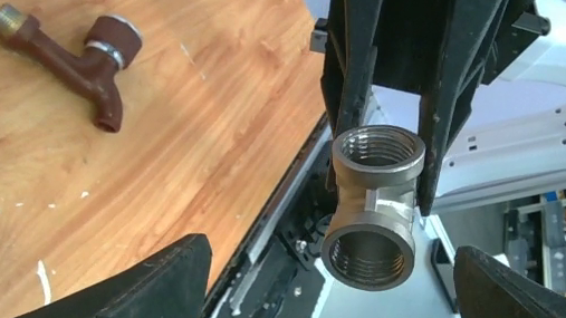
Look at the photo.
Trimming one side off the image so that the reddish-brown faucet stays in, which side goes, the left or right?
Right.

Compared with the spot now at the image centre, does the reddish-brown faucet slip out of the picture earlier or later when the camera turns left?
Later.

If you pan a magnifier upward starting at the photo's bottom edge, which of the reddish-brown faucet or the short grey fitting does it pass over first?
The short grey fitting.

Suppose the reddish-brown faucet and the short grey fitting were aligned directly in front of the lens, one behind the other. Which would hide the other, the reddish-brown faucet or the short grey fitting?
The short grey fitting.

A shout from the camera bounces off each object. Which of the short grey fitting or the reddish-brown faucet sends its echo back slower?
The reddish-brown faucet.

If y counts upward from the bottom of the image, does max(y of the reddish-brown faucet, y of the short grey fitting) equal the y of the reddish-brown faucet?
Yes.

